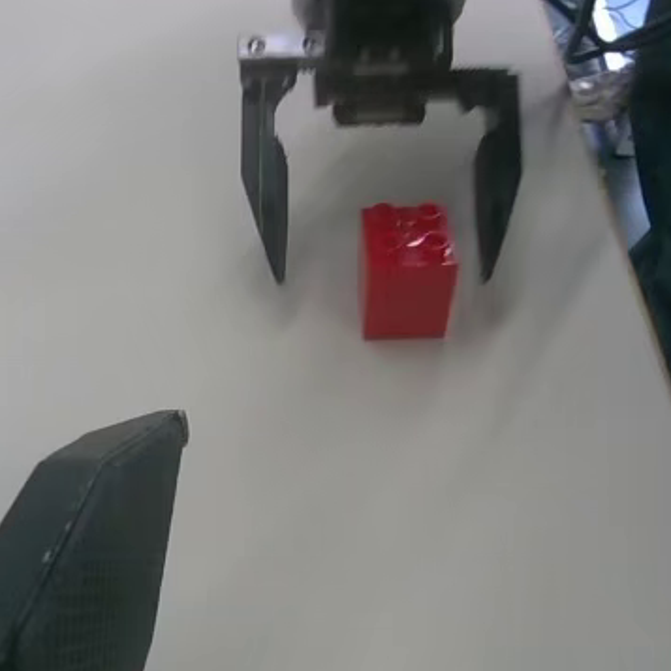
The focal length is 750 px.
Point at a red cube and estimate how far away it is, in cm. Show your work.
Position in the image: (408, 262)
Edges: (410, 207), (410, 337)
Size in the image = 337 - 207 = 130 px
True size: about 4.5 cm
Depth = focal length * true size / size in the image = 750 * 4.5 / 130 = 26.0 cm
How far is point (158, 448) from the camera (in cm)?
9.1
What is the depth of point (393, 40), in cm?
23.6
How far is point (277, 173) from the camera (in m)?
0.26
